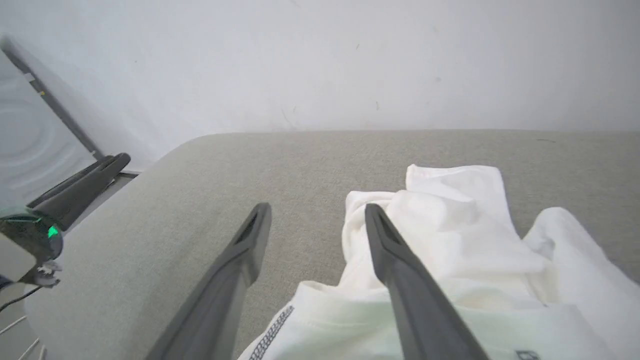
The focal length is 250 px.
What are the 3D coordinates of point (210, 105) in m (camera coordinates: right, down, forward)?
(-0.349, -0.239, 0.794)

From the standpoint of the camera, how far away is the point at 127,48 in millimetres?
771

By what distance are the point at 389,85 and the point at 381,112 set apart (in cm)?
6.5

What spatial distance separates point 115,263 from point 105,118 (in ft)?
3.864

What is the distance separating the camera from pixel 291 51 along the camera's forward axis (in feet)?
1.843

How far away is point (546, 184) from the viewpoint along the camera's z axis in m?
0.260

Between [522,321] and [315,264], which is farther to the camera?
[315,264]

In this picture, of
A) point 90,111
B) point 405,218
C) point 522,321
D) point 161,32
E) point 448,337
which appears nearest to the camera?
point 448,337

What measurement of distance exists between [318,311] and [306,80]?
54.9 centimetres

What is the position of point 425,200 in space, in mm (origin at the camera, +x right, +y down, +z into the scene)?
(91, 18, 209)

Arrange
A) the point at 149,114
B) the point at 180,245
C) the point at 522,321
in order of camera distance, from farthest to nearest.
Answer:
1. the point at 149,114
2. the point at 180,245
3. the point at 522,321

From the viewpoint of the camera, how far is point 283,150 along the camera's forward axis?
1.471 feet

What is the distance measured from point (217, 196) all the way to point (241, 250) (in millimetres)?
317

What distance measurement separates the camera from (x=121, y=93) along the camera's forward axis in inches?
37.42

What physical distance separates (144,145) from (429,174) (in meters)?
1.297

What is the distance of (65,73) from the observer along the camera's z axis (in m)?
1.028

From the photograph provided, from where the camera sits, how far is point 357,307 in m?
0.144

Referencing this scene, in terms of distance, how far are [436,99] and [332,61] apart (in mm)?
233

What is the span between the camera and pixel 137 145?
119.4cm

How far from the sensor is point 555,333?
3.96 inches

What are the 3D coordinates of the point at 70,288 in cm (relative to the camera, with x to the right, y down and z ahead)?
(-33.2, 14.6, 31.5)

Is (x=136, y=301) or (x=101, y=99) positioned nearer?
(x=136, y=301)

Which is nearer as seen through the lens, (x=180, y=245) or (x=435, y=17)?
(x=180, y=245)
